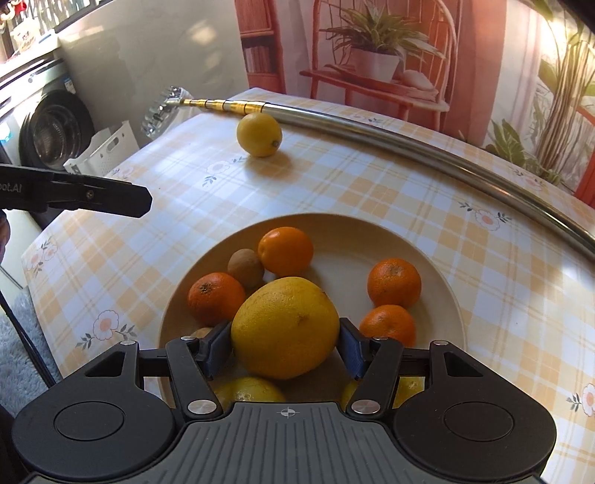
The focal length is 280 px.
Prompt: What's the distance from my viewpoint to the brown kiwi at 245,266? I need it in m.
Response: About 0.198m

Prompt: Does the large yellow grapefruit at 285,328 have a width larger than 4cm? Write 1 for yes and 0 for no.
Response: 1

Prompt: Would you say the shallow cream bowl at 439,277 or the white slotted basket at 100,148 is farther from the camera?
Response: The white slotted basket

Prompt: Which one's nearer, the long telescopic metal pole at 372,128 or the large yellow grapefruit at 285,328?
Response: The large yellow grapefruit

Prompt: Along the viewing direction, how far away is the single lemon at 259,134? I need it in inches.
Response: About 12.0in

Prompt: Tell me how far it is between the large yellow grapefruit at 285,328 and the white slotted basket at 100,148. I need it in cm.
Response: About 117.0cm

